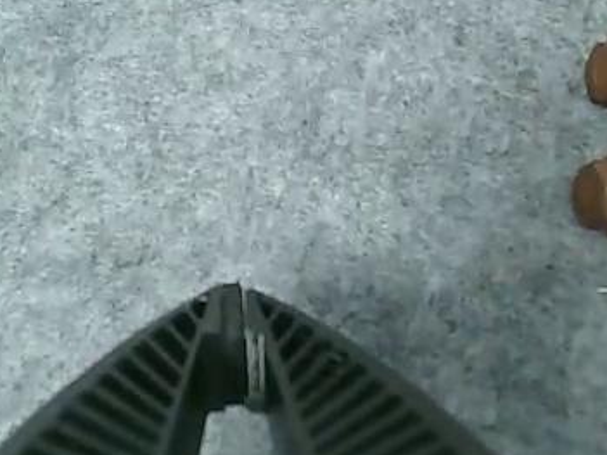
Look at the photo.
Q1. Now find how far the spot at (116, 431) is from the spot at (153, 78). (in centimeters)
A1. About 11.4 centimeters

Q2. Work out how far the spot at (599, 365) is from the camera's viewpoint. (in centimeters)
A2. About 17.0 centimeters

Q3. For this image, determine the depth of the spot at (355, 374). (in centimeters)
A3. About 10.9 centimeters

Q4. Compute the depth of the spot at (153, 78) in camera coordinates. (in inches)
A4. About 7.5 inches

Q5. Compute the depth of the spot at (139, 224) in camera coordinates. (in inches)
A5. About 7.0 inches

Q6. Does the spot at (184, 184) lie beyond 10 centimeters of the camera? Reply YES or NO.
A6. YES

